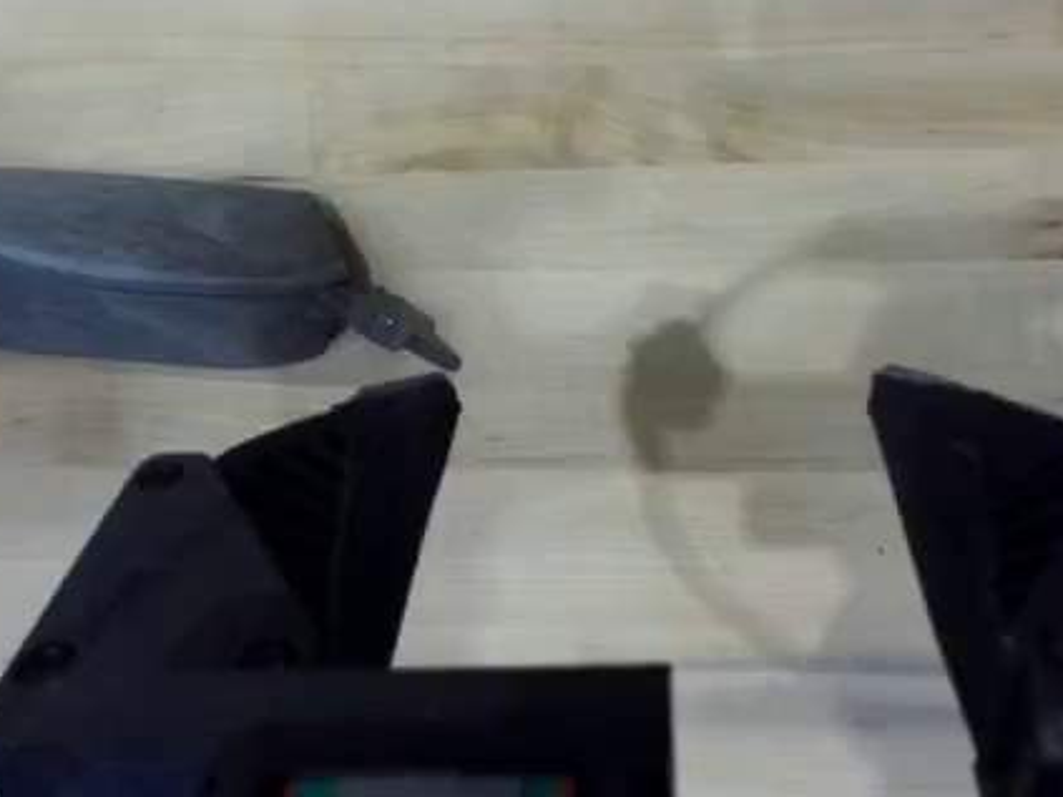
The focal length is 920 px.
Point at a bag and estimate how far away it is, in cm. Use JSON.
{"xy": [96, 270], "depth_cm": 34.5}
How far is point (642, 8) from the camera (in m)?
0.414
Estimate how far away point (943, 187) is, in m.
0.399
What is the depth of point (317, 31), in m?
0.431
